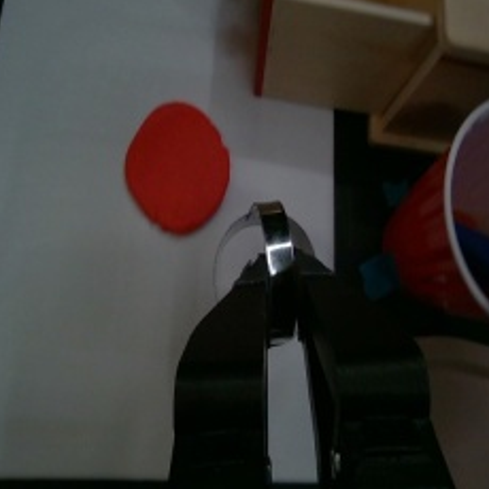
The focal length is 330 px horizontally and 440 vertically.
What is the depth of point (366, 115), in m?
0.197
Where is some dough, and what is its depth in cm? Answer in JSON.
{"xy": [179, 166], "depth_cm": 17.4}
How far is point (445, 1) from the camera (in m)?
0.129
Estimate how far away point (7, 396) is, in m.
0.151
